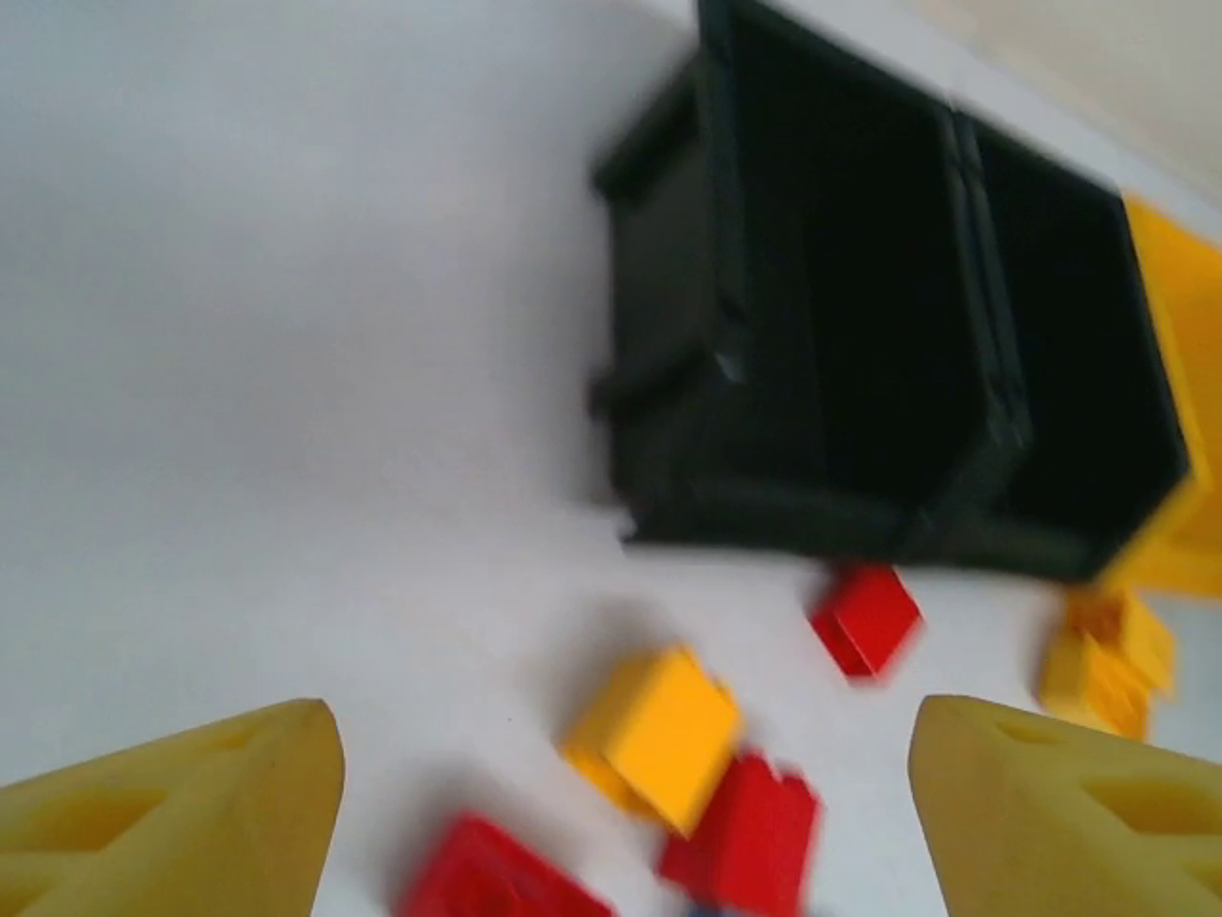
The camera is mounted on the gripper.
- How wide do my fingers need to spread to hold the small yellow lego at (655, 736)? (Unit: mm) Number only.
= 41
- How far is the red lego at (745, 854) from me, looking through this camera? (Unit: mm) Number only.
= 210
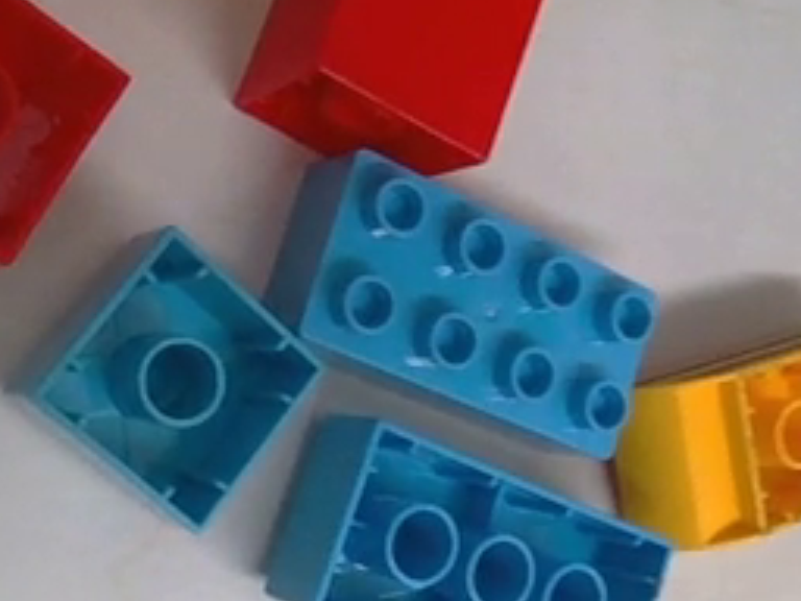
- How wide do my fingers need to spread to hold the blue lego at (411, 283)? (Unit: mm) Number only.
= 30
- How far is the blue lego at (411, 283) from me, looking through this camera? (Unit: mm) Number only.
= 195
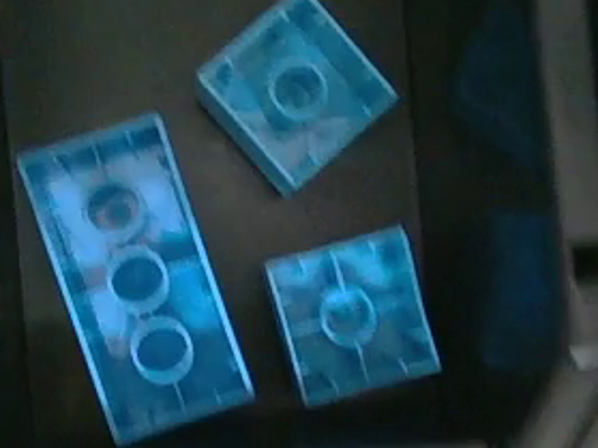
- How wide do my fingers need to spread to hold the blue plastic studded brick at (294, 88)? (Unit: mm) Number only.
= 33
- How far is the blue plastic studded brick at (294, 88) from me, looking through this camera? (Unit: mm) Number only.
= 187
